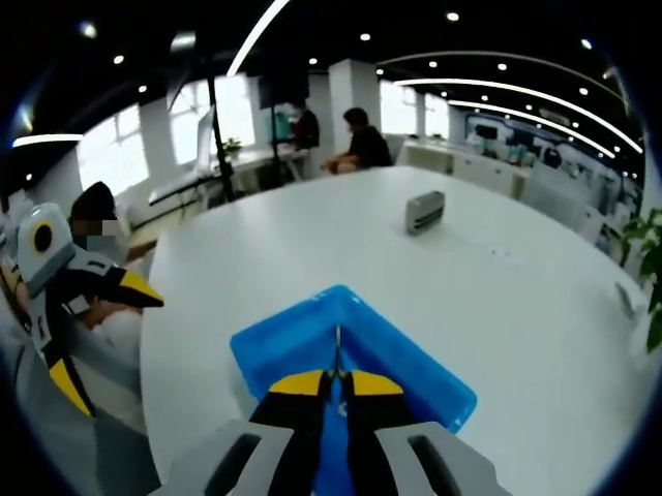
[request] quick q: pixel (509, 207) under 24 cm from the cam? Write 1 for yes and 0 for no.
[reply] 0
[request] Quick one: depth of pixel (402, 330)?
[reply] Roughly 23.0 cm.
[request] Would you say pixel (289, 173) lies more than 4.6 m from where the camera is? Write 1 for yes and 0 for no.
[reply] 0
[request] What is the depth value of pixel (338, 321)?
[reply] Pixel (338, 321) sits about 23.2 cm away.
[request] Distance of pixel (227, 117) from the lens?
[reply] 287.1 cm, roughly.
